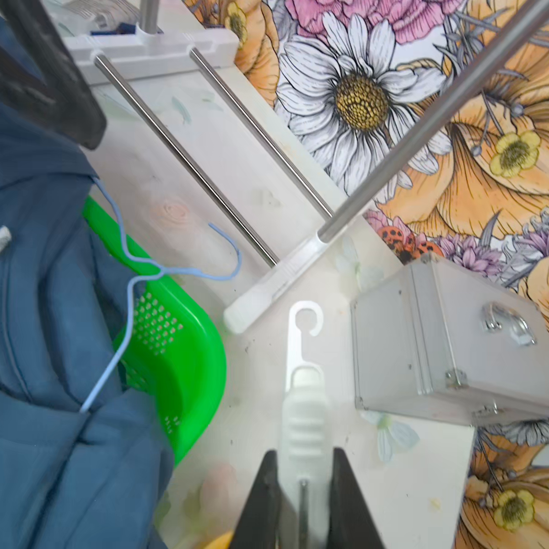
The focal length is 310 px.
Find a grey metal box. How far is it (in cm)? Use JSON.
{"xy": [443, 367], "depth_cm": 32.9}
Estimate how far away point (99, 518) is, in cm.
16.9
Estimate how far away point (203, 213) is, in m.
0.431
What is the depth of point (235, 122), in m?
0.543
